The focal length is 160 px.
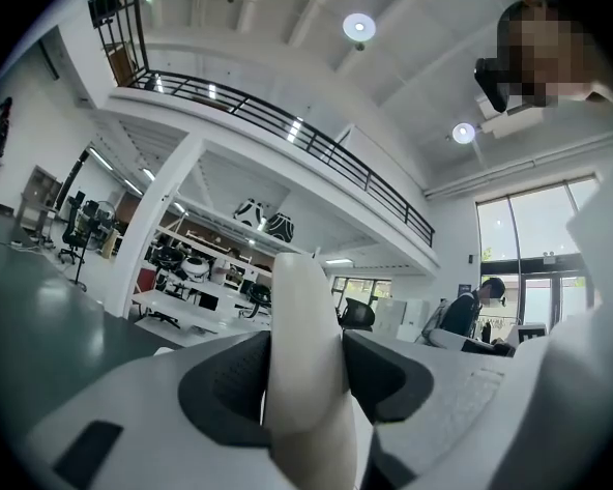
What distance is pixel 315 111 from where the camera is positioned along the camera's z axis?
4009 millimetres

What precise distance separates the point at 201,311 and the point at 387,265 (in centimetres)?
463.5

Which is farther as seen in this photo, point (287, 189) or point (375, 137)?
point (375, 137)

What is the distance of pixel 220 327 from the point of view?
1577 millimetres

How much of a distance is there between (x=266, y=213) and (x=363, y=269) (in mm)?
3701

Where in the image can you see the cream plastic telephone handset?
(304, 401)

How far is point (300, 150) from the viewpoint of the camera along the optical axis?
192.8 centimetres

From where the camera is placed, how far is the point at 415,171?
11.724 ft

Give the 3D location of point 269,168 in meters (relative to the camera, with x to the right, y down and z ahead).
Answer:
(-0.459, -0.963, 1.839)

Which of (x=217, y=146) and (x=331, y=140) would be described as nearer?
(x=217, y=146)

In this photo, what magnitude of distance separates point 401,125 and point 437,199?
2.33 meters

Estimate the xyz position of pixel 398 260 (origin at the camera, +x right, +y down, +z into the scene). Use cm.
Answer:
(240.5, 39.2, 375.3)

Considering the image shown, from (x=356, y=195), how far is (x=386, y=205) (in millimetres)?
1193

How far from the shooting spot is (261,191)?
2924mm

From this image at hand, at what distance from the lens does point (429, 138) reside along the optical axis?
3.17 m

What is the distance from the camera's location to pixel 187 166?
5.094 ft

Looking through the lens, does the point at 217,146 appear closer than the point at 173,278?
No

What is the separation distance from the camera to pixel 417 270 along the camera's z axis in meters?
3.53
